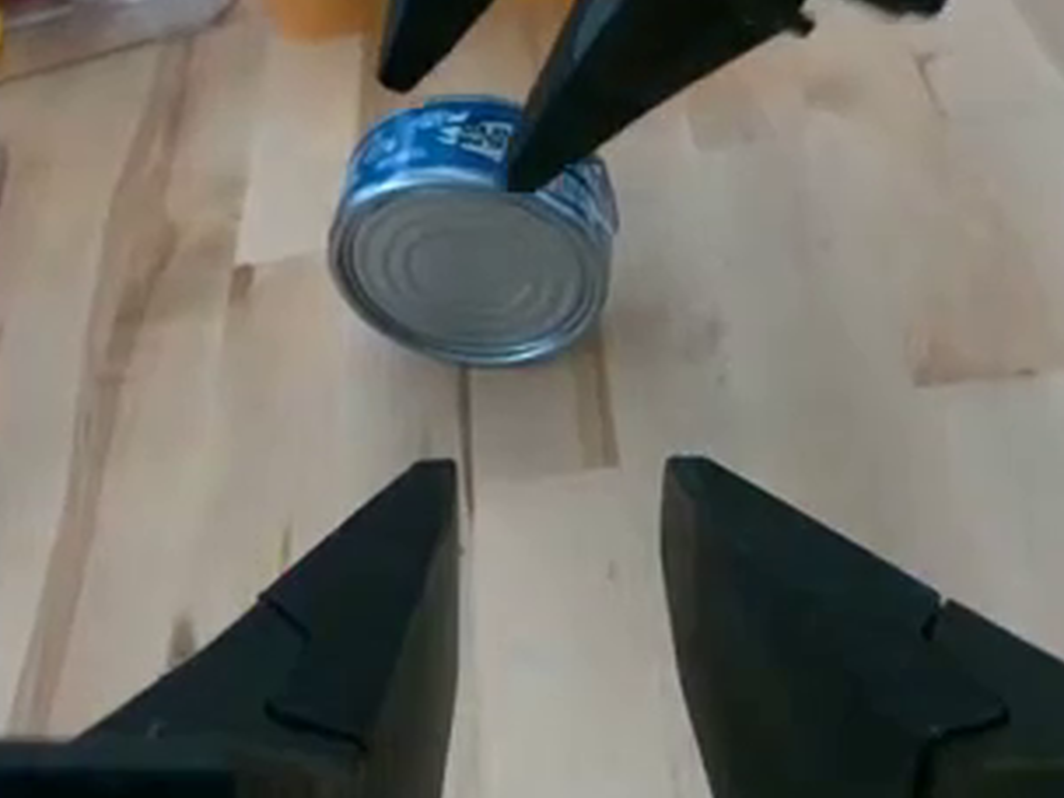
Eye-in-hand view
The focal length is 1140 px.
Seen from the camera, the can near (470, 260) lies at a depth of 0.326 meters.
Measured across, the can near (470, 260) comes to 0.078 meters.
